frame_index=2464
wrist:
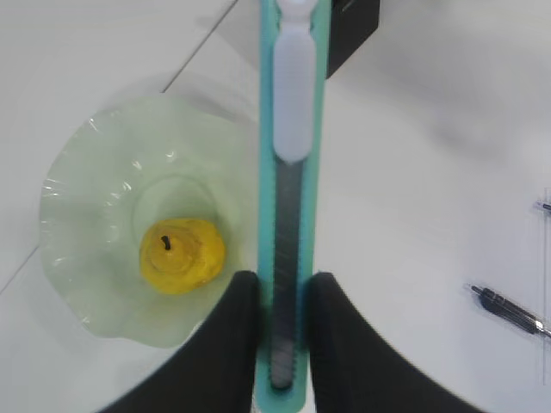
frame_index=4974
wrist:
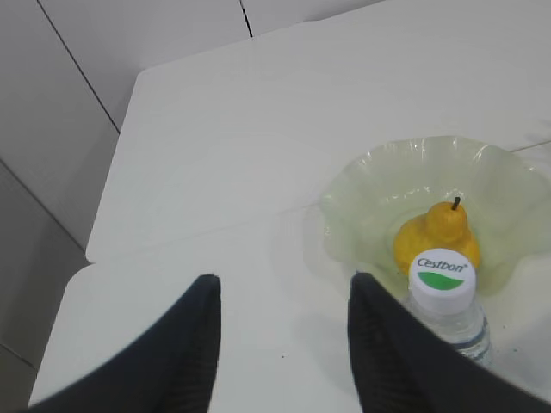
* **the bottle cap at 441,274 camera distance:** 21.6 cm
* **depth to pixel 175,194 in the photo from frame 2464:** 42.7 cm
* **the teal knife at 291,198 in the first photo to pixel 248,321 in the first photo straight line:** 2.9 cm
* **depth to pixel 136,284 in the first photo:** 41.6 cm
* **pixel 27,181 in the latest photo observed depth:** 117.6 cm
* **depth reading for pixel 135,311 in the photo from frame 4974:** 47.8 cm
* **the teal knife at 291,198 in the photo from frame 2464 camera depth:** 9.9 cm
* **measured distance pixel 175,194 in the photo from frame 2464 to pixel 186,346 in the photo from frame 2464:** 35.8 cm
